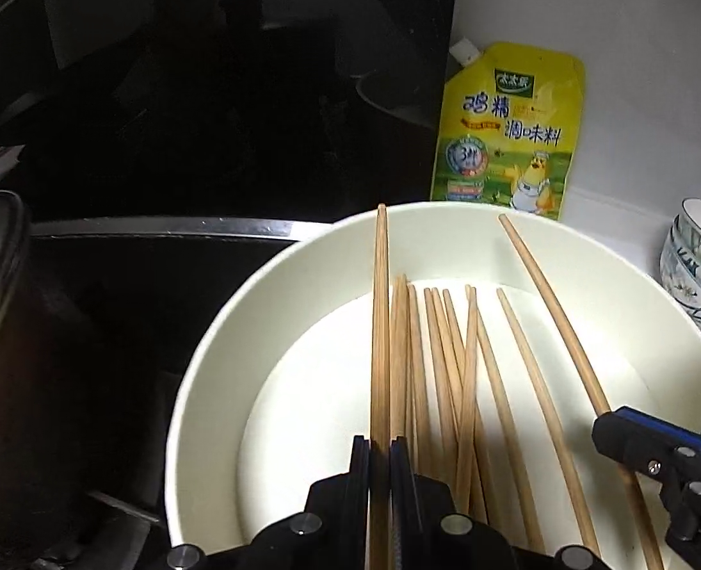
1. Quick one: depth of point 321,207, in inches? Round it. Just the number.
12
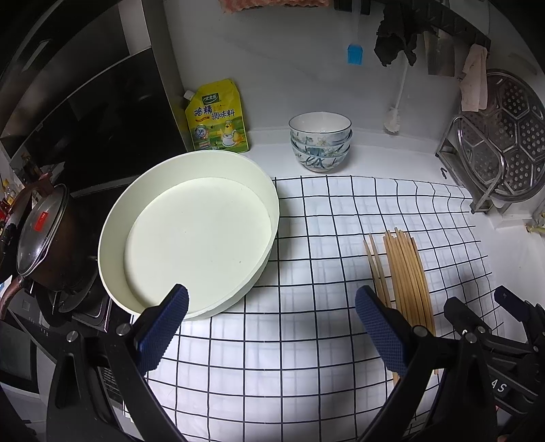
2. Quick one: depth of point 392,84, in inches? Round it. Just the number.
13
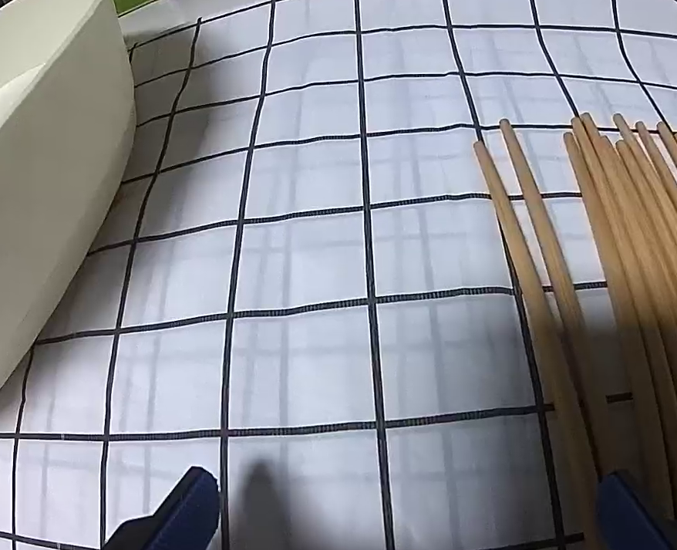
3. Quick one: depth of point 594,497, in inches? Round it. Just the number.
4
